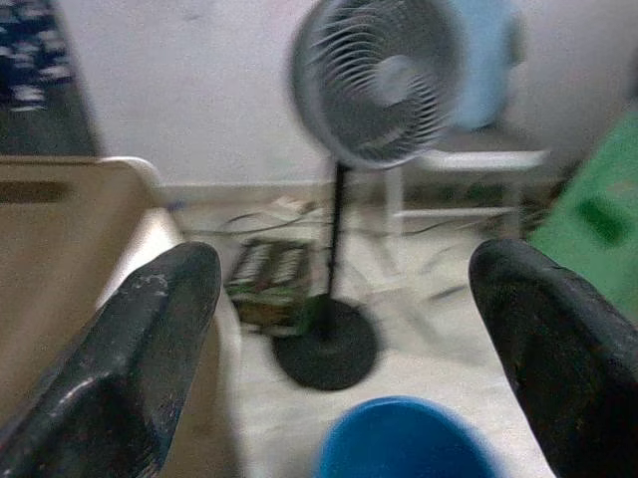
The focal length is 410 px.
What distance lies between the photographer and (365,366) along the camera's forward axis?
931mm

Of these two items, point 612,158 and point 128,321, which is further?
point 612,158

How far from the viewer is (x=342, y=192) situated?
75.4 centimetres

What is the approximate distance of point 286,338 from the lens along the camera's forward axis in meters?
0.982

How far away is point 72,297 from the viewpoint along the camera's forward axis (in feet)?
0.661

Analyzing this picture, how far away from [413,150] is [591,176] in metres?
0.664

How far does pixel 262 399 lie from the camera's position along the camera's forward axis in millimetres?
877

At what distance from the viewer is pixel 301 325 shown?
975 mm

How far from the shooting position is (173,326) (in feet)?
0.233

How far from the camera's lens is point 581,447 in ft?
0.209

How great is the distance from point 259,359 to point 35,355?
80.6 centimetres

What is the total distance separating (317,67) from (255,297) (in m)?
0.555

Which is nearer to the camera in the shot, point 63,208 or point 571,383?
point 571,383

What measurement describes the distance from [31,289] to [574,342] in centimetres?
22.5

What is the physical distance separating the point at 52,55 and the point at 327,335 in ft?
2.925

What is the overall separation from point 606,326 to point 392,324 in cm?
102.2

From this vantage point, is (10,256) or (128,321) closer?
(128,321)

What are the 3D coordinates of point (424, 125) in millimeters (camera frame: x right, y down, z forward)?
(151, -170, 598)

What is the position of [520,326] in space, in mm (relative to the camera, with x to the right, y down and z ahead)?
(39, 17, 79)

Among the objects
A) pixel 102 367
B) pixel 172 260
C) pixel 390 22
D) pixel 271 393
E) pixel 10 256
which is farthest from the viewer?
pixel 271 393

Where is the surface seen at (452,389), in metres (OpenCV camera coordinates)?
(0.294, 0.338, 0.916)

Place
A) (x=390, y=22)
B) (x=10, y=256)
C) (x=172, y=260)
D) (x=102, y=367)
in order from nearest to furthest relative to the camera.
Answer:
(x=102, y=367), (x=172, y=260), (x=10, y=256), (x=390, y=22)

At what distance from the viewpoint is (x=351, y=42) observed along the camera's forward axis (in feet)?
1.686
